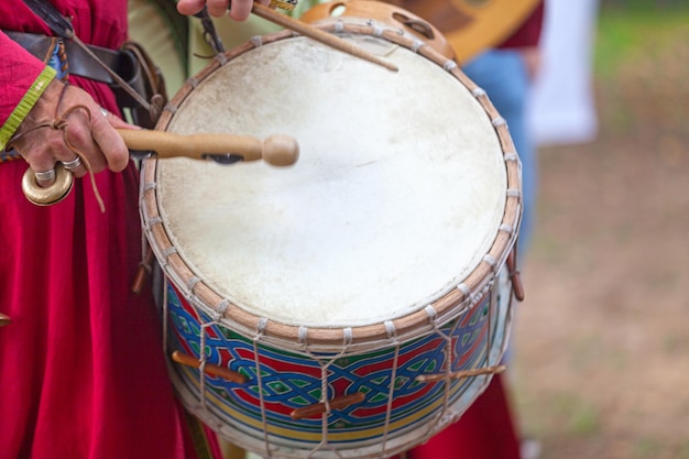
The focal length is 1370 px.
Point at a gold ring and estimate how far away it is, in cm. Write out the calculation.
Location: (48, 190)
Edges: (24, 192), (73, 182)
Apparent size = √((73 − 24)² + (192 − 182)²) = 50 px
Real size ≈ 4.8 cm
Distance = focal length × real size ÷ apparent size = 1370 × 4.8 ÷ 50 = 131.5 cm
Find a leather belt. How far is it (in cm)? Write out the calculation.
Location: (77, 56)
Edges: (3, 31), (133, 72)
Apparent size = √((133 − 3)² + (72 − 31)²) = 136 px
Real size ≈ 14.8 cm
Distance = focal length × real size ÷ apparent size = 1370 × 14.8 ÷ 136 = 149.1 cm
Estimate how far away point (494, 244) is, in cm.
144.3
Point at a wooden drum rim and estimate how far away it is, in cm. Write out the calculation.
Location: (338, 334)
Edges: (153, 244), (520, 218)
Apparent size = √((520 − 153)² + (244 − 218)²) = 368 px
Real size ≈ 37.8 cm
Distance = focal length × real size ÷ apparent size = 1370 × 37.8 ÷ 368 = 140.7 cm
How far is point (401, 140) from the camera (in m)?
1.519
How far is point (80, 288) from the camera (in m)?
1.513
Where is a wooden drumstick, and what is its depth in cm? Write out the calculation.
Location: (174, 149)
Edges: (22, 179), (293, 138)
Apparent size = √((293 − 22)² + (179 − 138)²) = 274 px
Real size ≈ 26.8 cm
Distance = focal length × real size ÷ apparent size = 1370 × 26.8 ÷ 274 = 134.0 cm
